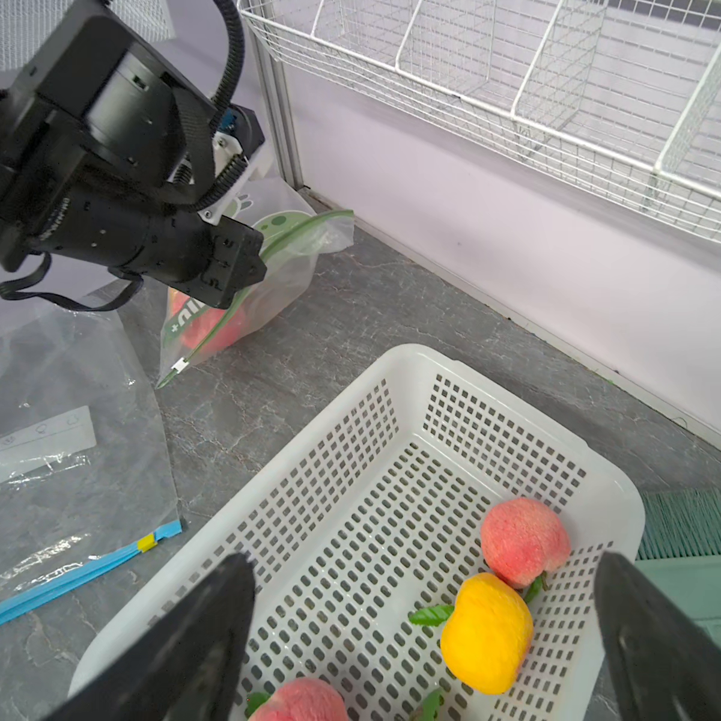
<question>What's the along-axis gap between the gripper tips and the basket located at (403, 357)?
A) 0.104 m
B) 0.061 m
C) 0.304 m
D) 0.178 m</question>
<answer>C</answer>
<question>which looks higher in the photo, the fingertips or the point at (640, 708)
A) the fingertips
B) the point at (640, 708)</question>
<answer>A</answer>
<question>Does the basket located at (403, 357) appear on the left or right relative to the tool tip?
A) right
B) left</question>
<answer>B</answer>
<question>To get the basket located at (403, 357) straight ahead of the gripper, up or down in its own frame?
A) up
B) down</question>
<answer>B</answer>
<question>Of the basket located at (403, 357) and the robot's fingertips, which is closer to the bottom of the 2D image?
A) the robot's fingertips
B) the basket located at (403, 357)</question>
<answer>A</answer>
